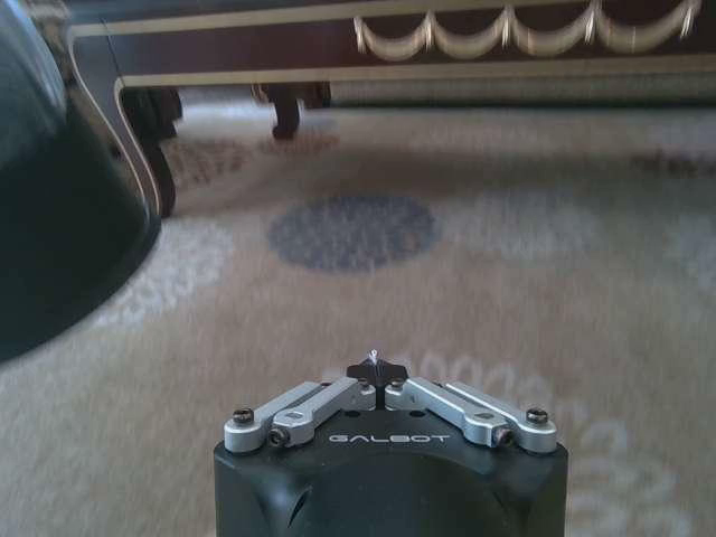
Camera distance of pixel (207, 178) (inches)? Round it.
Roughly 51 in.
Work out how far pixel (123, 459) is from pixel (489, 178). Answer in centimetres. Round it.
Roughly 99 cm.
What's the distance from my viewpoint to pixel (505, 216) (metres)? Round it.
Roughly 0.93 m.
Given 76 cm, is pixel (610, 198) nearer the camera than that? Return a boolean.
False
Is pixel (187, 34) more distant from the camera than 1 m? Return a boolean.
False
